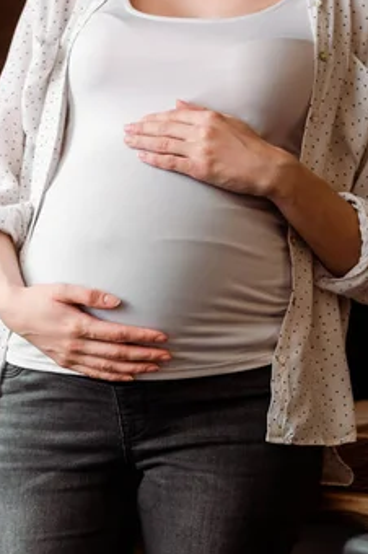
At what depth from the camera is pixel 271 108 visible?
130cm

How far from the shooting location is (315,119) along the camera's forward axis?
4.34 feet

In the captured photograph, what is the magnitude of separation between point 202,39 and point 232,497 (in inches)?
17.3

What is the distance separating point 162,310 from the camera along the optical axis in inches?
48.9

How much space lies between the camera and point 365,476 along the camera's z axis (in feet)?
4.87

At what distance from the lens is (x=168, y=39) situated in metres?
1.31

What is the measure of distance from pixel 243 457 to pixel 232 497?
4cm

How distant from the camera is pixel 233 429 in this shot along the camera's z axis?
1224mm

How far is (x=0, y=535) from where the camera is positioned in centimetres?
125

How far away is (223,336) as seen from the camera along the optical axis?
125 centimetres

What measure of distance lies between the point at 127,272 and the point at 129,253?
18mm

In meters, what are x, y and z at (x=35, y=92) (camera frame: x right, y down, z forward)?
(-0.15, -0.19, 1.38)

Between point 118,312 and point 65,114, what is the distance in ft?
0.75

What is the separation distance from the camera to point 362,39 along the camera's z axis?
4.48 feet

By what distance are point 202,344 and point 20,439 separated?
19cm

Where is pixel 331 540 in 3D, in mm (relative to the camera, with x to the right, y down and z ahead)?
(446, 794, 3997)

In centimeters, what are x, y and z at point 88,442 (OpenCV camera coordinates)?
(-9, 15, 122)

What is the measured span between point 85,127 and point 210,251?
20cm
